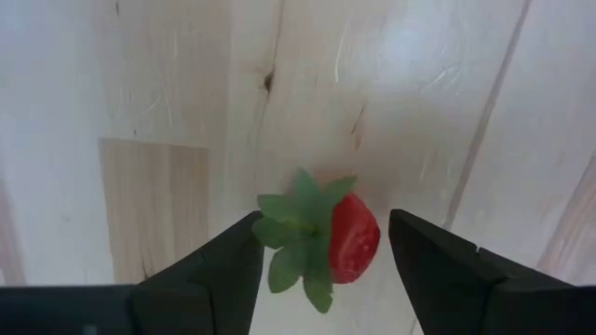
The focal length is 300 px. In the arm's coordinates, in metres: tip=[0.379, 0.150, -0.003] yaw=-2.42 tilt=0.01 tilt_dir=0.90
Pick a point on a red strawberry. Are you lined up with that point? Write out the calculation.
Red strawberry: at (355, 227)
Going straight down, the gripper lands at: (328, 220)
Offset right in the image ≈ 0.007 m
Offset up in the image ≈ 0.005 m (measured parallel to the ground, though from here the point appears below the landing spot)
Image right, in the arm's axes = (cos(yaw), sin(yaw)) = (cos(-2.42), sin(-2.42)) = (-0.751, -0.661)
Image up, in the arm's axes = (-sin(yaw), cos(yaw)) = (0.661, -0.751)
Move = offset right · image right + offset up · image up = 0.007 · (-0.751, -0.661) + 0.005 · (0.661, -0.751) = (-0.002, -0.008) m
New position = tip + move = (0.379, 0.150) + (-0.002, -0.008) = (0.377, 0.142) m
Length of the move = √((-0.002)² + (-0.008)²) = 0.008 m
Lined up (within 0.02 m)? 0.008 < 0.02, so yes
